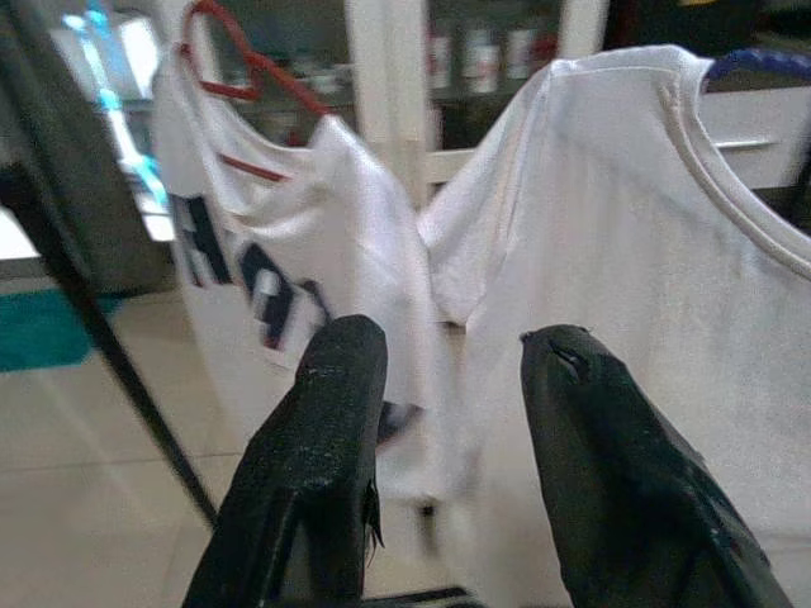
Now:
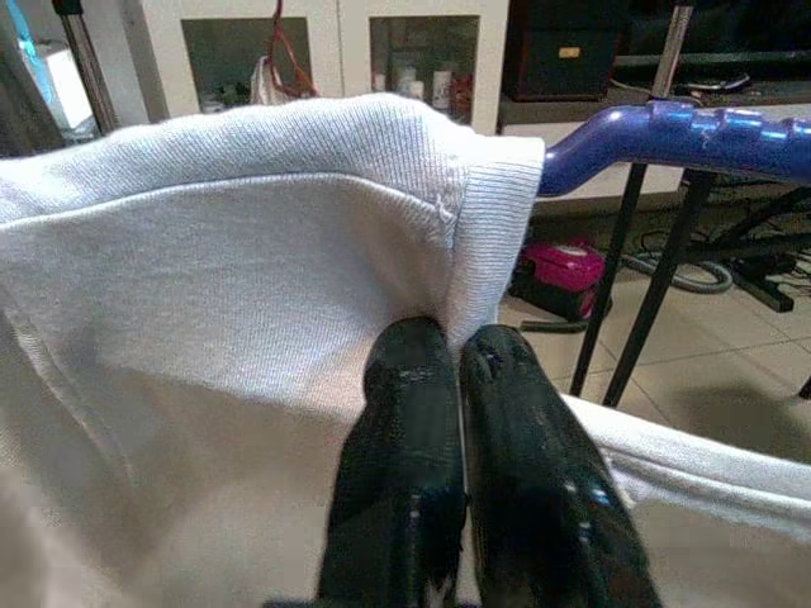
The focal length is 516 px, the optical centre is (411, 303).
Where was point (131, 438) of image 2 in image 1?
out of view
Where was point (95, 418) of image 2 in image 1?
out of view
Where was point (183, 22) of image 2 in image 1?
out of view
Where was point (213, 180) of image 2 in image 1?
out of view
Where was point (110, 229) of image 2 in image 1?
out of view
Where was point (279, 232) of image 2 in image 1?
out of view
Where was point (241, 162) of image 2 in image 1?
out of view
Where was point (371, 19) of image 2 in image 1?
out of view
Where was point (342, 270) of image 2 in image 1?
out of view
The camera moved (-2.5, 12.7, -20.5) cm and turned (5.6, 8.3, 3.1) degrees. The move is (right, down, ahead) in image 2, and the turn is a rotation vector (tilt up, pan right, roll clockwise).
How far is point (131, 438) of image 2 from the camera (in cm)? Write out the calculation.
Same point in image 1: out of view, so can't triangulate
Estimated depth ≈ 12.5 cm
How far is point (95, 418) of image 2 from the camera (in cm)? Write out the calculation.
Same point in image 1: out of view, so can't triangulate
Estimated depth ≈ 11.9 cm
